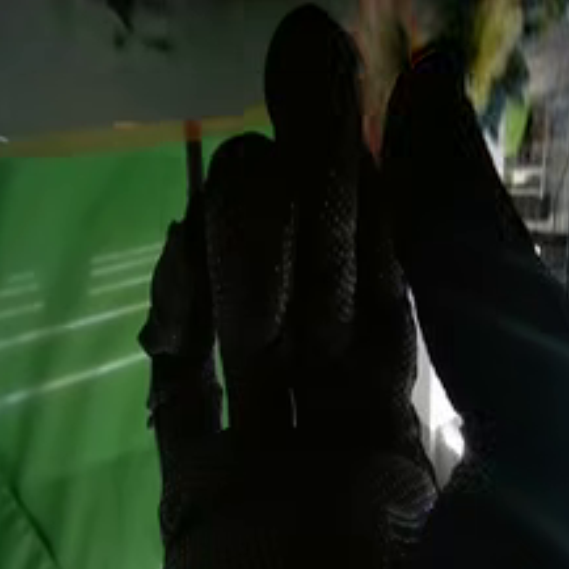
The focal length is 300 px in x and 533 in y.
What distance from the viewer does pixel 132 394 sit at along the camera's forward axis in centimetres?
118.3

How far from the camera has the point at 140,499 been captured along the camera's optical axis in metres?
1.223

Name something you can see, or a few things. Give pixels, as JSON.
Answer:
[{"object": "blurred yellow flower", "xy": [494, 45]}]

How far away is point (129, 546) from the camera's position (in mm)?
1224

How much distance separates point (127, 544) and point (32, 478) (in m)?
0.363

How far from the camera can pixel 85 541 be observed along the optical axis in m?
1.160

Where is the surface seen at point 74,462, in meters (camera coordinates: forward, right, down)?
(1.120, -0.790, 0.378)

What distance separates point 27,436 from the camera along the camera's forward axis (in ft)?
3.442

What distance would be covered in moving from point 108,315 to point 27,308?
241 mm

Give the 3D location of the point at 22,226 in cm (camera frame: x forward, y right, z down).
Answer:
(99.4, -87.6, -10.9)

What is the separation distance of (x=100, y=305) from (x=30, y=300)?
0.208 meters

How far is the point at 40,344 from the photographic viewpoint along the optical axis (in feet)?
3.422

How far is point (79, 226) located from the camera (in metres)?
1.065

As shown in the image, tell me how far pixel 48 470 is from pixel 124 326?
382 mm

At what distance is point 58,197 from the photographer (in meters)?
1.030
